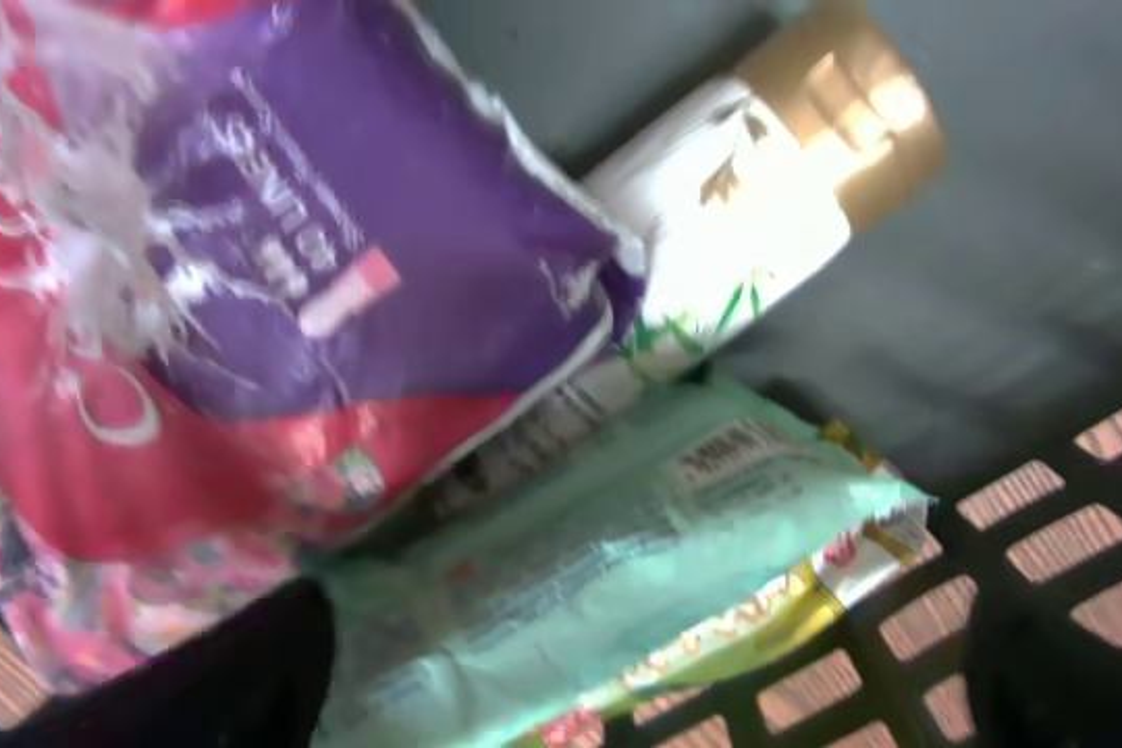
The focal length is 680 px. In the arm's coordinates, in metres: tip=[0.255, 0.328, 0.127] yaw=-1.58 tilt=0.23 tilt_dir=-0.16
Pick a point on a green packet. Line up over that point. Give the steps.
Green packet: at (505, 613)
Going straight down, the gripper lands at: (627, 538)
Gap right in the image ≈ -0.020 m
Gap up in the image ≈ -0.010 m
Image right, in the arm's axes = (cos(yaw), sin(yaw)) = (cos(-1.58), sin(-1.58)) = (-0.009, -1.000)
Image up, in the arm's axes = (-sin(yaw), cos(yaw)) = (1.000, -0.009)
Move = gap right × image right + gap up × image up = -0.020 × (-0.009, -1.000) + (-0.010) × (1.000, -0.009) = (-0.010, 0.020) m
Goal = tip + move = (0.255, 0.328) + (-0.010, 0.020) = (0.245, 0.348) m
Distance to move = √((-0.010)² + 0.020²) = 0.022 m
Lined up to begin with (within 0.02 m)? 0.022 ≥ 0.02, so no
